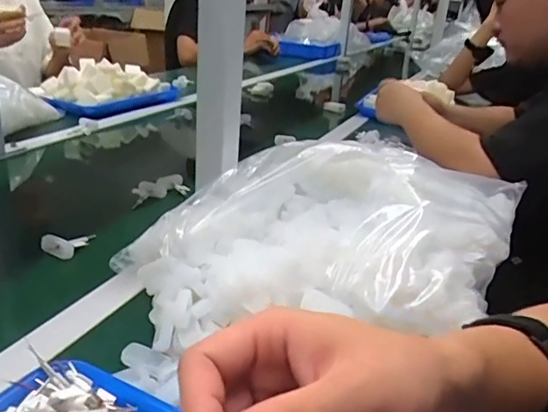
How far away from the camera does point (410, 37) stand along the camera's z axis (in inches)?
105.37

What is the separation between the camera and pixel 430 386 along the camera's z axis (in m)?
0.206

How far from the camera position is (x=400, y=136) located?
0.968 meters

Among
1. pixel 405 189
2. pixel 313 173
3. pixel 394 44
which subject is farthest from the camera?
pixel 394 44

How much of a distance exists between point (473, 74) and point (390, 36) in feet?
3.675

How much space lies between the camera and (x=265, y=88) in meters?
1.401

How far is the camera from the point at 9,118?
2.826 feet

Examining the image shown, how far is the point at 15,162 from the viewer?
2.815 feet

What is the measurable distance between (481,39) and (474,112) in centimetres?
40.2

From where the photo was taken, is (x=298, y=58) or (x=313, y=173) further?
(x=298, y=58)

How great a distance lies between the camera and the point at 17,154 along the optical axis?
0.843 metres

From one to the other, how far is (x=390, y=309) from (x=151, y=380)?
0.662 feet

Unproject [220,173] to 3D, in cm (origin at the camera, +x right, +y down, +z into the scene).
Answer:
(-6.7, -4.1, 62.5)

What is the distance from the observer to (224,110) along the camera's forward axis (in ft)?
1.933

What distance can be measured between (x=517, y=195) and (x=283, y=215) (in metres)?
0.336

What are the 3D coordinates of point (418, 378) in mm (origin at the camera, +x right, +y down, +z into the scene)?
(58, 69, 204)

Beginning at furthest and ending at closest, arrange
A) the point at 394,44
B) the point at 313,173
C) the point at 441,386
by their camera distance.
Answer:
the point at 394,44 → the point at 313,173 → the point at 441,386

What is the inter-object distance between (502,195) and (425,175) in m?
0.171

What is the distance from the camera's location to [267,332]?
8.55 inches

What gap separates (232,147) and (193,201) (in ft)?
0.298

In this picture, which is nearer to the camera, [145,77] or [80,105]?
[80,105]

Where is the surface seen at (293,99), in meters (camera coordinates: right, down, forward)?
(0.085, -0.458, 2.177)

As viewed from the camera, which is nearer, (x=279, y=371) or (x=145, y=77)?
(x=279, y=371)
